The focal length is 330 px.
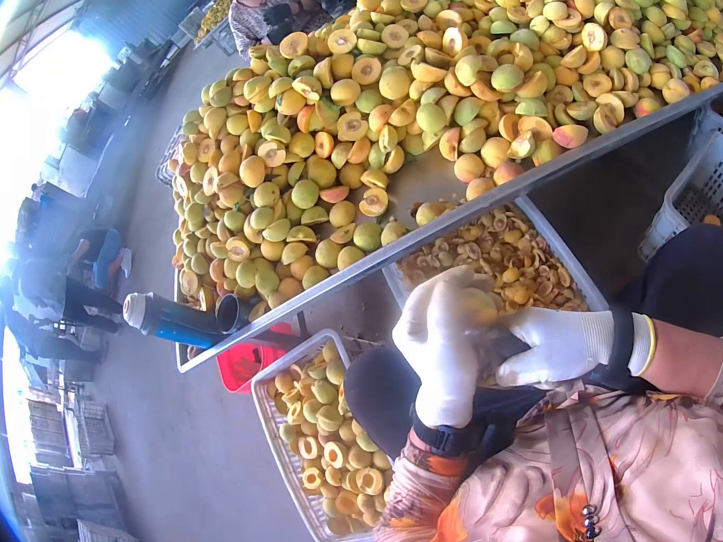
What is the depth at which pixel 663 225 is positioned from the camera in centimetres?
46.6

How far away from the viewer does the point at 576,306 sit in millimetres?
560

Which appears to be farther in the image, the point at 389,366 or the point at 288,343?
the point at 288,343

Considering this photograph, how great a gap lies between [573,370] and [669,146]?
3.062 feet

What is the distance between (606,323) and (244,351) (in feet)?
3.666

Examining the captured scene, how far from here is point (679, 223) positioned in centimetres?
40.7

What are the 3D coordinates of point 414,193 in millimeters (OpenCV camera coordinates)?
(108, -161, 658)

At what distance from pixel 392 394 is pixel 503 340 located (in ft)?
0.538

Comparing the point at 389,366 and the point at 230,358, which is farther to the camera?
the point at 230,358

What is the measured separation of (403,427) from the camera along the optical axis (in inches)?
14.28

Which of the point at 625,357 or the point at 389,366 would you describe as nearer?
the point at 625,357

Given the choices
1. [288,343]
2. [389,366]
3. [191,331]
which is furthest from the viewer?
[288,343]

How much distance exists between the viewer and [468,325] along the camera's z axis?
27.2cm

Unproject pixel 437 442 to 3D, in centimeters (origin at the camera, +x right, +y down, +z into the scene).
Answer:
(6.9, 17.4, 28.9)

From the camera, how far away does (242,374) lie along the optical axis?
3.426 ft

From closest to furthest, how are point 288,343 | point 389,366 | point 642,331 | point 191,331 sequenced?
point 642,331
point 389,366
point 191,331
point 288,343

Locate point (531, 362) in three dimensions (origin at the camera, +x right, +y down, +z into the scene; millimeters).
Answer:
(144, 82, 246)

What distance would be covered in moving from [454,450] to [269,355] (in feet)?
2.437

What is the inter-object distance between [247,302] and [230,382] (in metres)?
0.417

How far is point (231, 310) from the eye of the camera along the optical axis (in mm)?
727

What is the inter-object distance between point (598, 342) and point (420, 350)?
0.164 meters

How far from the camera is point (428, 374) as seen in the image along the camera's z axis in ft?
0.951

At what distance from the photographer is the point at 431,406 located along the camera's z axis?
297 mm
